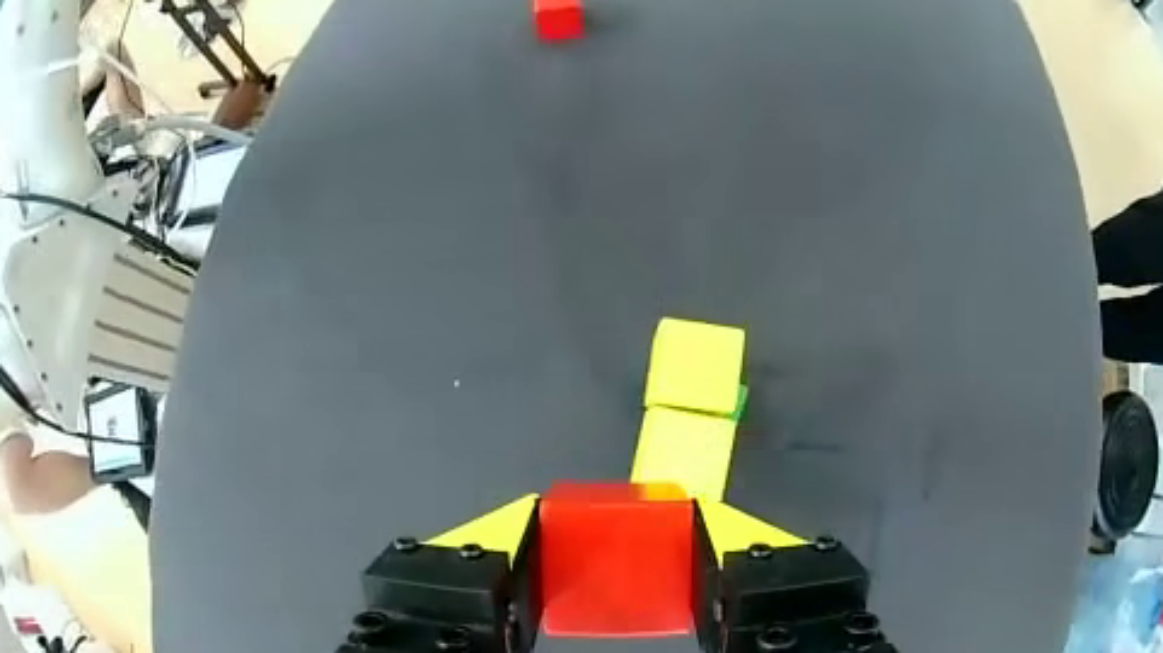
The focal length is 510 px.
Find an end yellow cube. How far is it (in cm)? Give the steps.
Position in the image: (697, 356)
Edge pixels: (652, 360), (740, 374)
Size in the image = √((740 − 652)² + (374 − 360)²) = 89 px
Actual size ≈ 3.1 cm
Distance from the camera = focal length × actual size ÷ size in the image = 510 × 3.1 ÷ 89 = 17.8 cm
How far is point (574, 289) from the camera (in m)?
0.272
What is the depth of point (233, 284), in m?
0.264
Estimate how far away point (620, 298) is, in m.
0.272
